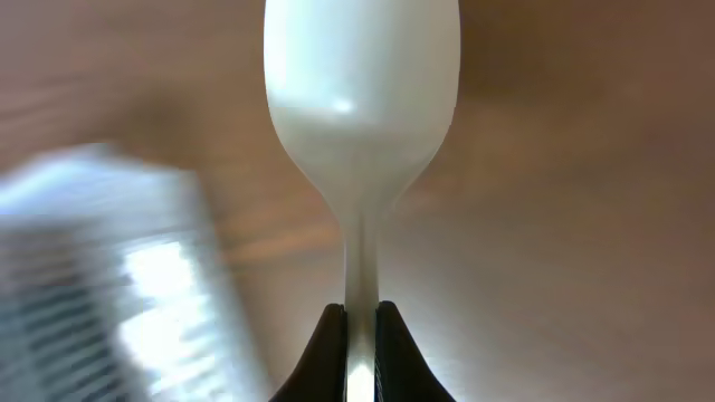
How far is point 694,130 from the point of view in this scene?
22.0cm

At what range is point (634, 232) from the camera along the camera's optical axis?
0.751ft

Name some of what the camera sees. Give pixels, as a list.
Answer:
- white spoon [362,91]

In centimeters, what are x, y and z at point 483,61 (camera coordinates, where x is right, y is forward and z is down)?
(8.9, 24.8, -9.4)

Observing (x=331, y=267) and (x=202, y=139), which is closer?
(x=331, y=267)

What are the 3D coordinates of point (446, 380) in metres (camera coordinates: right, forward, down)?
(0.066, 0.259, 0.130)

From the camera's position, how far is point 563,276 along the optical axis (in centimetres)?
23.9

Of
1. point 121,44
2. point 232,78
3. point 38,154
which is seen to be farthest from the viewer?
point 38,154

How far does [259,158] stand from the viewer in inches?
11.39

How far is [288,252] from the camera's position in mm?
285

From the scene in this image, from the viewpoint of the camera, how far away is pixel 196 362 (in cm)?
30.0

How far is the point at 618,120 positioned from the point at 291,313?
266 millimetres

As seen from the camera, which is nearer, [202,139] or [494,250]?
[494,250]

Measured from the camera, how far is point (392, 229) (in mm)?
265

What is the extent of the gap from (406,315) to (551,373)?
0.337 feet

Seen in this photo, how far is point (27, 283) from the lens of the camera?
0.26m

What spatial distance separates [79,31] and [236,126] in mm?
186

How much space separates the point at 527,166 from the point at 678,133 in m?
0.09
